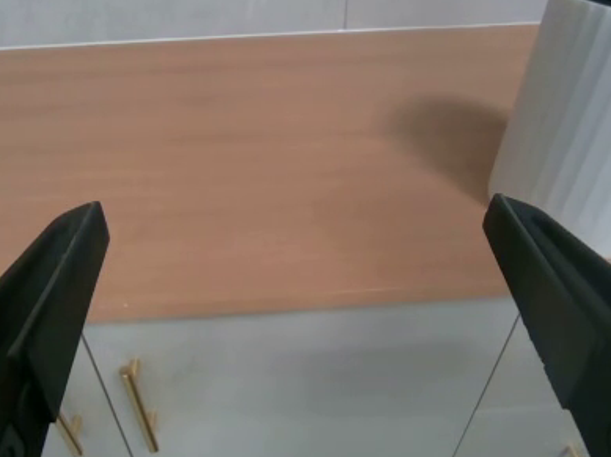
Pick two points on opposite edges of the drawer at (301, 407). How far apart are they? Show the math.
Real span ≈ 38.8 cm
Endpoints: (120, 419), (478, 396)
Span in the image = sqrt((478 - 120)^2 + (419 - 396)^2) = 359 px
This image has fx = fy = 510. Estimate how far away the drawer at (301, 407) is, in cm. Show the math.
Distance from the camera = focal length * real span / span in the image = 510 * 38.8 / 359 = 55.1 cm
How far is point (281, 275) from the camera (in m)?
0.41
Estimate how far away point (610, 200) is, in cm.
39.1
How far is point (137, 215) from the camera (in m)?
0.47
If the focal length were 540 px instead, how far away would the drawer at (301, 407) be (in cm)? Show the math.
Distance from the camera = focal length * real span / span in the image = 540 * 38.8 / 359 = 58.4 cm
